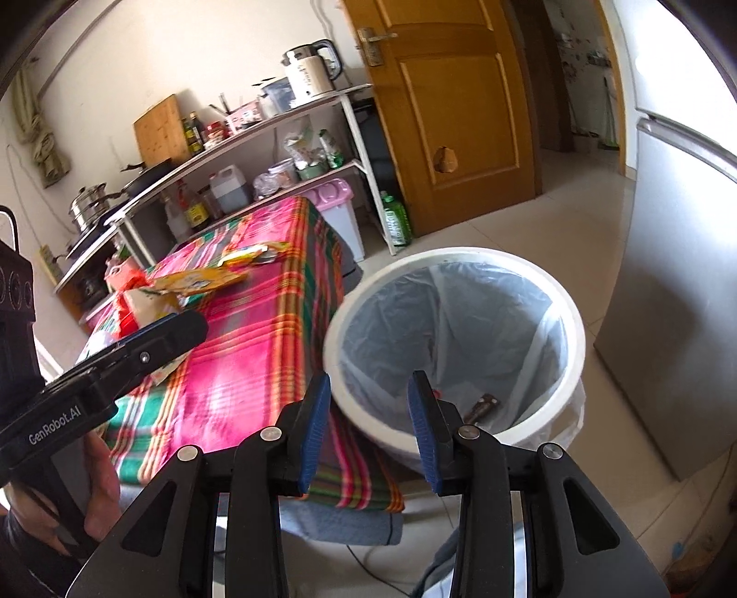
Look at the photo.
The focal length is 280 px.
Query: Depth reading at the green bottle @ (x=396, y=221)?
Result: about 45 inches
Query: Can you estimate how far the pink bin @ (x=336, y=216) is from the brown wrapper @ (x=482, y=407)?
Result: about 37 inches
Query: Depth of the brown wrapper @ (x=482, y=407) from the viewer?
Result: about 14 inches
